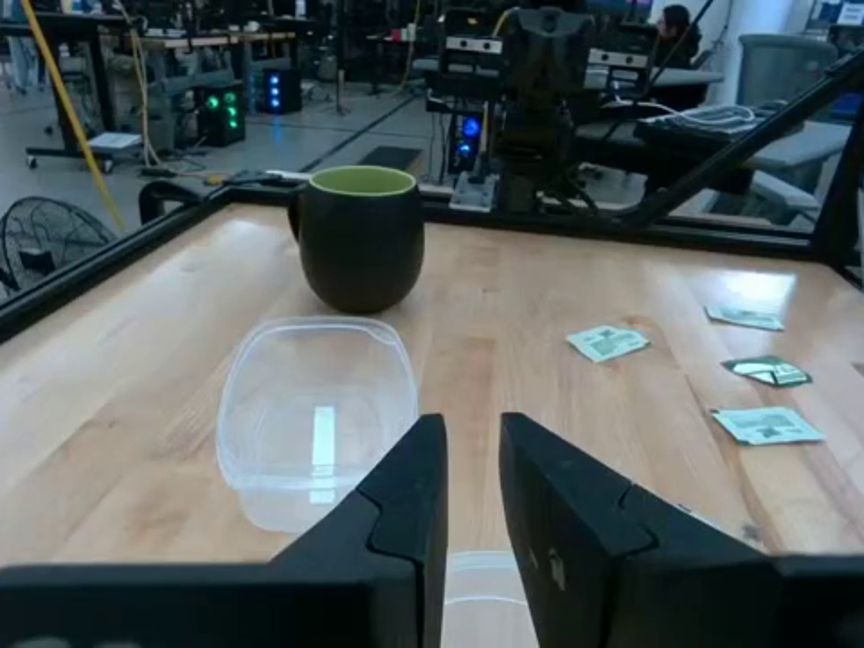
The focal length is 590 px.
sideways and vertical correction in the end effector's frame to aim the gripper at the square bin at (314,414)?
7.4 cm left, 11.7 cm down
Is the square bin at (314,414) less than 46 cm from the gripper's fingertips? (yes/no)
Yes
